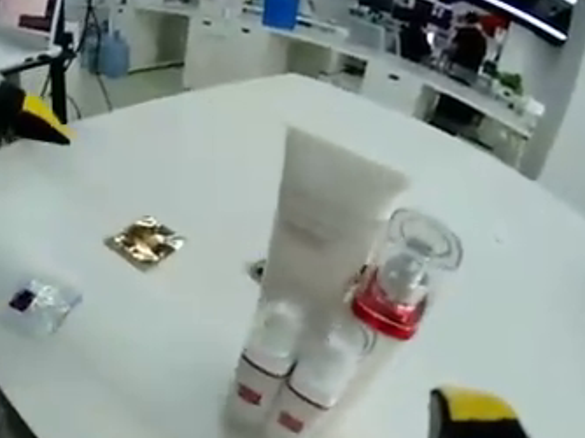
the point at (23, 316) z distance from camera: 0.233 metres.
depth reading for the point at (0, 128): 0.179 metres.
farther object (the point at (67, 242) | the point at (417, 84)): The point at (417, 84).
the point at (91, 76) farther than the point at (74, 214) by: 2.644 metres.
range to the point at (237, 296): 0.322 metres.
